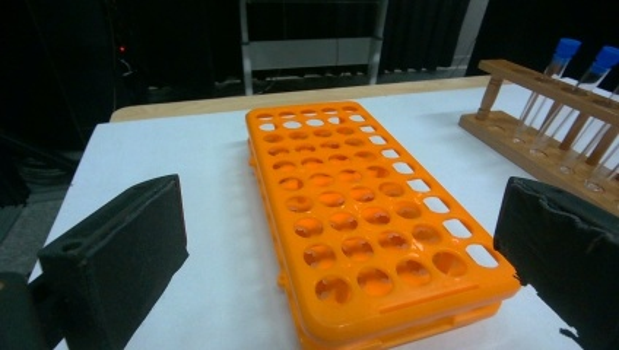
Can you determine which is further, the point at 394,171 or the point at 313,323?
the point at 394,171

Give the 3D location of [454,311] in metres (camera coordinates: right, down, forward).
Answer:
(0.073, 0.068, 0.159)

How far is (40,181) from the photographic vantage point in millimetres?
1270

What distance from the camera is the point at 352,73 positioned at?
2.381 meters

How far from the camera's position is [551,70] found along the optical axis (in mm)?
309

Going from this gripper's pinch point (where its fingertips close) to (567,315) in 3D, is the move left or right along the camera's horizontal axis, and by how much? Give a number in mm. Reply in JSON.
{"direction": "right", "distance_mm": 45}

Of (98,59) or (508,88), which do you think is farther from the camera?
(98,59)

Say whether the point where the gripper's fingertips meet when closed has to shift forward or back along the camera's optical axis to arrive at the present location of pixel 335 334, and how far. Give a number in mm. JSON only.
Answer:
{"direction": "forward", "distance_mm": 28}

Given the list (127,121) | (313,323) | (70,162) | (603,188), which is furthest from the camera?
(70,162)

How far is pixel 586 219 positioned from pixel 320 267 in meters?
0.125

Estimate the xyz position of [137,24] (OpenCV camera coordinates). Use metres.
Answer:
(-0.935, -0.827, 1.713)

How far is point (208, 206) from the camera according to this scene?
27.5 cm

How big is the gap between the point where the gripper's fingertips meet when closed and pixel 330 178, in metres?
0.123

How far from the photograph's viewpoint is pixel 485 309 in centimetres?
17.7

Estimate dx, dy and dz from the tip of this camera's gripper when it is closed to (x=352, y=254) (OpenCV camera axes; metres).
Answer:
(0.015, 0.038, 0.069)

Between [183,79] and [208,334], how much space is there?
1793mm

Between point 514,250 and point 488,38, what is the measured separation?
1.645 m

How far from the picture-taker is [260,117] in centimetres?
31.7

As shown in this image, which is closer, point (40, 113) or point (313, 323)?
point (313, 323)

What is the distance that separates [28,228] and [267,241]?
1257mm

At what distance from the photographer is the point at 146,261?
0.227ft

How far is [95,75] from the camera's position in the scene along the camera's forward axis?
48.02 inches

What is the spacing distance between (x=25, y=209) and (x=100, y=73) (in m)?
0.571

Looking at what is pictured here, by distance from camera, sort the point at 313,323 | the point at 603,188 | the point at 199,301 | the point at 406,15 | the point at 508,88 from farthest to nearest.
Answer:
the point at 406,15 > the point at 508,88 > the point at 603,188 > the point at 199,301 > the point at 313,323

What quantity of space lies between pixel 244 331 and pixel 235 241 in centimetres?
7.3

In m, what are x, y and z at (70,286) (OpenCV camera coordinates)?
(-0.041, 0.019, 0.053)

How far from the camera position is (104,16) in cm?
115.1
